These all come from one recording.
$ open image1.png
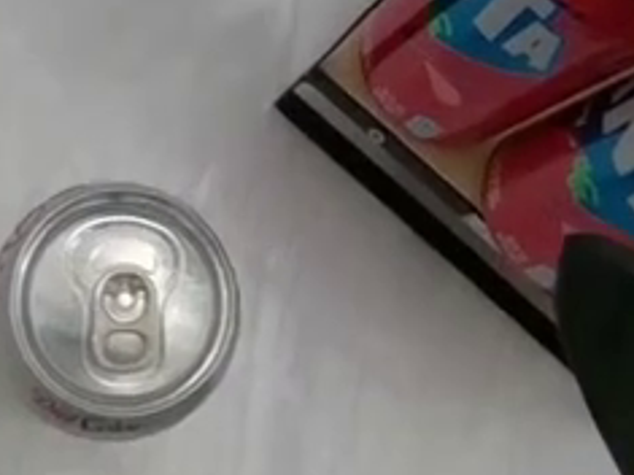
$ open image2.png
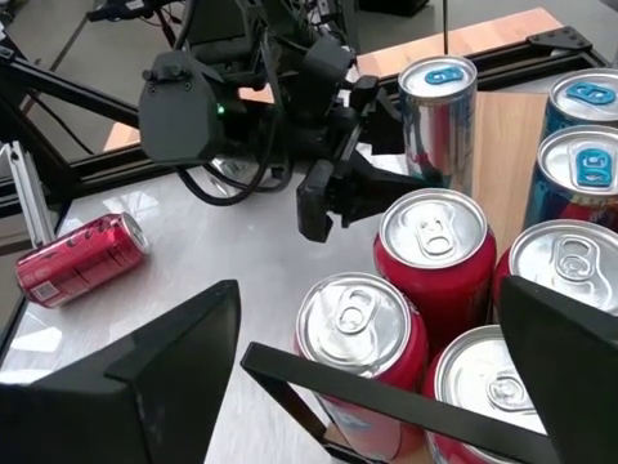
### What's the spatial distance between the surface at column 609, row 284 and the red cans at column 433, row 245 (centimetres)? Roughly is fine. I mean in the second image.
~8 cm

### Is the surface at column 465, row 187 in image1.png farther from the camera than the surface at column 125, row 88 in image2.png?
No

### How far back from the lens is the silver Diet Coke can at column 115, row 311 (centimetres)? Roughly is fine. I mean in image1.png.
~20 cm

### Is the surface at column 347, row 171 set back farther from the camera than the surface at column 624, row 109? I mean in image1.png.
Yes

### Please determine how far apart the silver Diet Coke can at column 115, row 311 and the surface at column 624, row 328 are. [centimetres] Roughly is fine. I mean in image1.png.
~13 cm

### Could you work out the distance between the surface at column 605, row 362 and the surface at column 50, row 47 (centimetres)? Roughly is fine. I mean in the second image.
~440 cm

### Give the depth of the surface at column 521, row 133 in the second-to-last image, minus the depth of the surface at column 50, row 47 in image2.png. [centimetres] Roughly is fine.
-322 cm

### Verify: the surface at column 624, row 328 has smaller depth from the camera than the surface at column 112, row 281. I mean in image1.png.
Yes

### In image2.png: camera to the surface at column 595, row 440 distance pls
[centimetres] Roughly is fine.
~7 cm

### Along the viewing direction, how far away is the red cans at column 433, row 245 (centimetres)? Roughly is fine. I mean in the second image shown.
~21 cm

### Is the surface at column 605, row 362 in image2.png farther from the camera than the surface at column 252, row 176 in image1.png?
No

